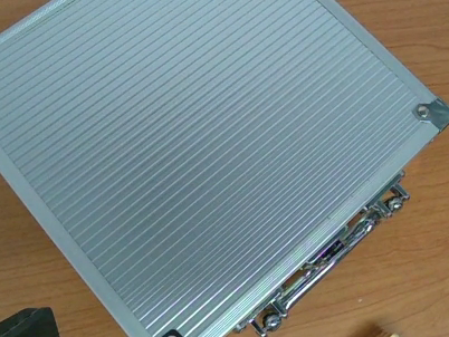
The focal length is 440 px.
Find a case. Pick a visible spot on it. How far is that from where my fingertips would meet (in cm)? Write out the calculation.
Where the fingertips would meet: at (258, 335), depth: about 9.5 cm
Case: at (206, 132), depth: about 22.8 cm
Ahead = object depth - fingertip depth = 22.8 - 9.5 = 13.3 cm
Right of the fingertips: about -2.6 cm
Down from the fingertips: about -5.9 cm
Distance = sqrt(ahead^2 + right^2 + down^2) = sqrt(13.3^2 + (-2.6)^2 + (-5.9)^2) = 14.8 cm
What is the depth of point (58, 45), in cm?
23.8
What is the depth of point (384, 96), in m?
0.239
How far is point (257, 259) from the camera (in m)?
0.212
